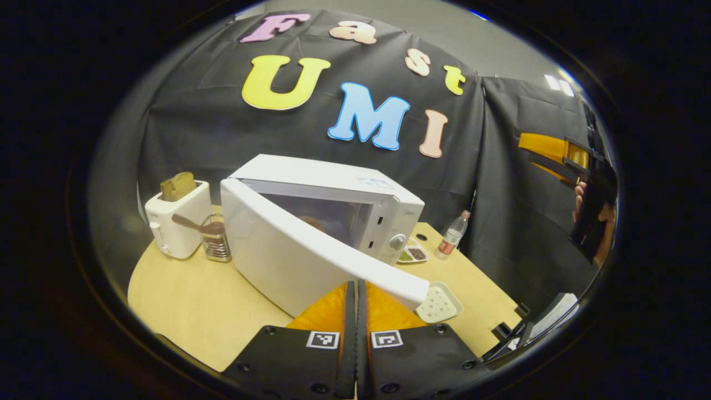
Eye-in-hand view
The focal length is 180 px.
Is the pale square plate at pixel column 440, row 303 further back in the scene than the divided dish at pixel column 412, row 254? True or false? false
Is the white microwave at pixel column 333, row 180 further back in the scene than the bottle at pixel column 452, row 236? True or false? false
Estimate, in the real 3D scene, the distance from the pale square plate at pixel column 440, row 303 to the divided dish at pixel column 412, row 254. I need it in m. 0.255 m
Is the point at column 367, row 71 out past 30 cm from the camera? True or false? true
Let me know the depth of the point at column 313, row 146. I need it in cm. 69.1 cm
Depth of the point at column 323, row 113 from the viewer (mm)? 640 mm
